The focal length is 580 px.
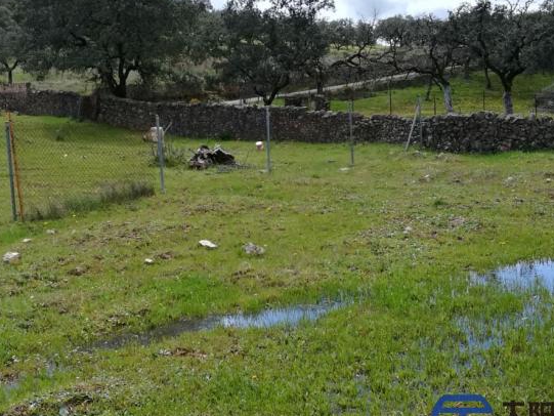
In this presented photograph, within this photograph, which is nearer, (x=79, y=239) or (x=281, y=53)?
(x=79, y=239)

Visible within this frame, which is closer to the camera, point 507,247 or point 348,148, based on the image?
point 507,247

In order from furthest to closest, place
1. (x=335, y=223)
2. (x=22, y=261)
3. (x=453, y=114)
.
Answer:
1. (x=453, y=114)
2. (x=335, y=223)
3. (x=22, y=261)

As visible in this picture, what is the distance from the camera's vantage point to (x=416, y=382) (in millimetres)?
4206

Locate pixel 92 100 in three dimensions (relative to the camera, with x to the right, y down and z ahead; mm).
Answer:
(-8890, -5162, 27747)

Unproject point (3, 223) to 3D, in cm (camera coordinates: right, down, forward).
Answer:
(-457, 26, 961)

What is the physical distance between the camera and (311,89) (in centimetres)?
3927

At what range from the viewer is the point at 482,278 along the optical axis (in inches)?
259

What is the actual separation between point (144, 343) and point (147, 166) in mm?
11242

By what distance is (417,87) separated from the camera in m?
40.8

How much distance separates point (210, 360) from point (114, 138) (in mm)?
19428

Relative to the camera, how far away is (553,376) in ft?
13.7

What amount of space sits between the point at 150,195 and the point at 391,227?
5267mm

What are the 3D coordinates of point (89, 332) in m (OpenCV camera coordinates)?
(-1.77, 1.18, 5.50)

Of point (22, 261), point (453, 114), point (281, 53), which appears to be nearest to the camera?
point (22, 261)

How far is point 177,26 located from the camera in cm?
2565

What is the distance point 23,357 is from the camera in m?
5.02

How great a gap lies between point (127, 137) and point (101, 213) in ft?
44.4

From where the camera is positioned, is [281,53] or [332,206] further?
[281,53]

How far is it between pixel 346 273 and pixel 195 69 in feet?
96.0

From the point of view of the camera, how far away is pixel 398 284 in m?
6.34

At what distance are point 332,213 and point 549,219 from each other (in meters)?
3.33

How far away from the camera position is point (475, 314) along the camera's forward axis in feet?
18.0
